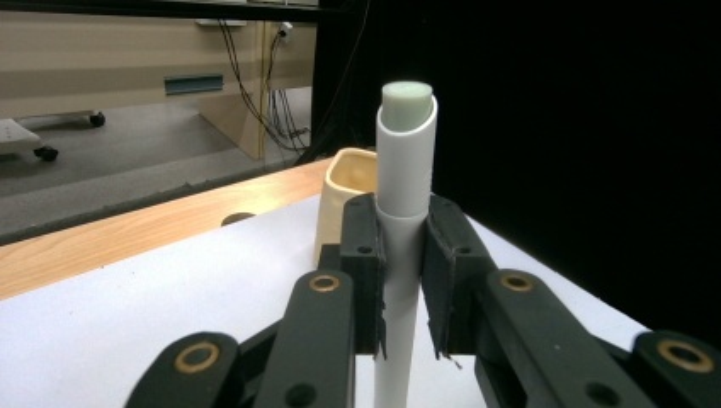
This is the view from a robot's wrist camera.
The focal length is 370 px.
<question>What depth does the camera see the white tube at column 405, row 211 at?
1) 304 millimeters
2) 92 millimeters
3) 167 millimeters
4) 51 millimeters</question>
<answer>2</answer>
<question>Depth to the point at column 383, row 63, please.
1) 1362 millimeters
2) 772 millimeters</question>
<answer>1</answer>
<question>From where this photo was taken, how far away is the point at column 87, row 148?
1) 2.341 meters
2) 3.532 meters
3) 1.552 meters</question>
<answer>3</answer>
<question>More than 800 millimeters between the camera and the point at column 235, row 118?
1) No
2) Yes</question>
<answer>2</answer>
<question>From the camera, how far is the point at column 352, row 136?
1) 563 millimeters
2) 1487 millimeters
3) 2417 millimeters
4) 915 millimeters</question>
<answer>2</answer>
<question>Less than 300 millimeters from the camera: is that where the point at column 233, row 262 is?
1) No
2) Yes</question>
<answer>1</answer>
